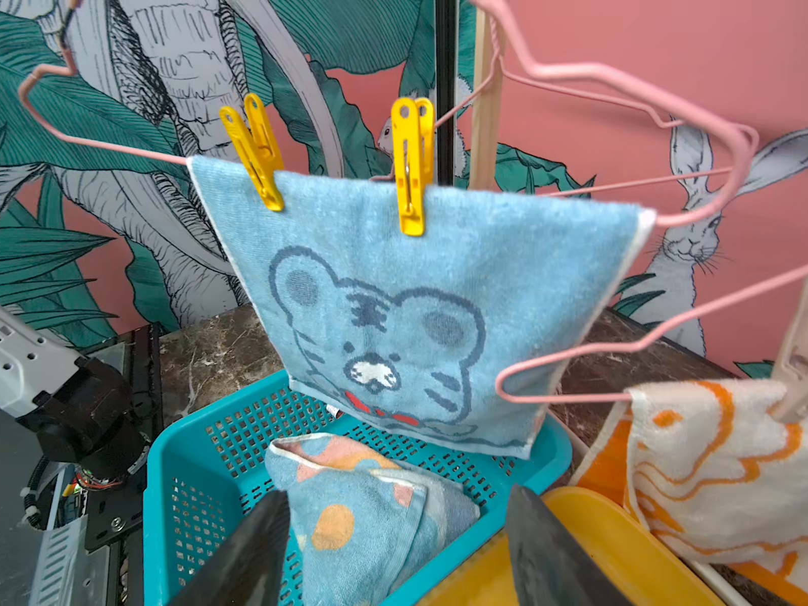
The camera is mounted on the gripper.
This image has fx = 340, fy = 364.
**Question:** Does the straight-line distance between the gripper's fingertips and the yellow tray at pixel (x=637, y=562) exceed 6in?
**Answer:** yes

**Question:** gripper needs to line up with the teal basket at pixel (x=210, y=481). which way should it move sideways, left or right?
**Answer:** left

